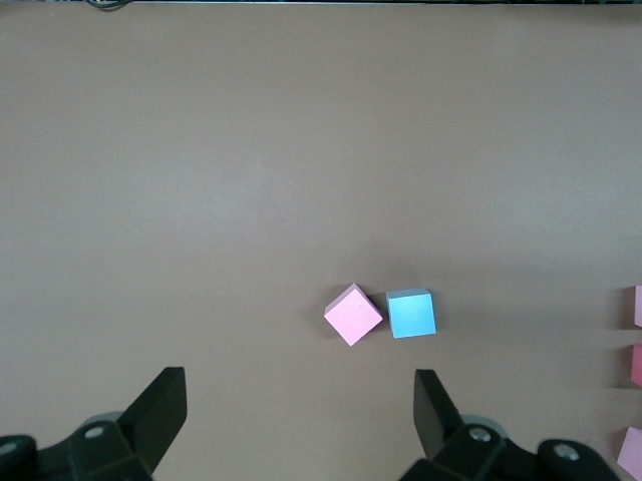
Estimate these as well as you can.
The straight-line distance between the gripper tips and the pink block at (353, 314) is 40.9 cm.
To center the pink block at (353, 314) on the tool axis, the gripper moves 5.2 cm right and 7.4 cm down.
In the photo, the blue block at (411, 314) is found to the right of the gripper.
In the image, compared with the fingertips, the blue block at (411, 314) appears higher.
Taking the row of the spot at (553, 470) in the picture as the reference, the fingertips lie above it.
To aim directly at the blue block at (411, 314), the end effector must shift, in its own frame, down.
